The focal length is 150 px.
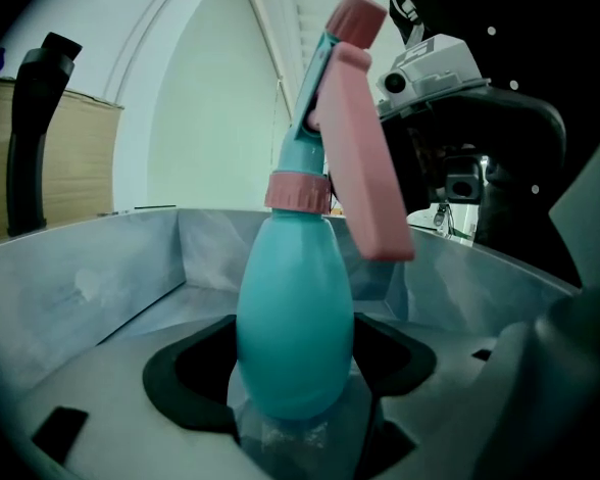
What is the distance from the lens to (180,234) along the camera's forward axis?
216mm

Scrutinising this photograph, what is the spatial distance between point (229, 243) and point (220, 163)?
2.674 feet

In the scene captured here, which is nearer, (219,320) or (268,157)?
(219,320)

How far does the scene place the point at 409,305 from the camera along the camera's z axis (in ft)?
0.526

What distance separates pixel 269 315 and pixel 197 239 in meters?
0.219

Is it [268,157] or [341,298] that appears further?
[268,157]

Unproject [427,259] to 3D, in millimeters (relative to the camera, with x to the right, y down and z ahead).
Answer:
(136, 21, 138)

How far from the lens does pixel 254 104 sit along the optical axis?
103.1 centimetres

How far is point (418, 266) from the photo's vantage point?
0.151 m

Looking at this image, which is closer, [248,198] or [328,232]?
[328,232]

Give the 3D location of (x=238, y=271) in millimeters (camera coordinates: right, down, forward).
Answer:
(-95, 48, 225)

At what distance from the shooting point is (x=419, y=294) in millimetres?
144

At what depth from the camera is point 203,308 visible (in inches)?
7.30

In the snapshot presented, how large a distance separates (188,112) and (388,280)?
876mm

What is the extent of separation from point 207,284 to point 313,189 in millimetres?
259

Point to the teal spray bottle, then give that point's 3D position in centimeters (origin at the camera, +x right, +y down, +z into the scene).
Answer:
(294, 316), at (-0.2, 3.1, 5.9)

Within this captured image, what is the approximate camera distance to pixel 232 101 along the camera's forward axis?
28.73 inches

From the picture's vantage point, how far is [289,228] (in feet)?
0.212
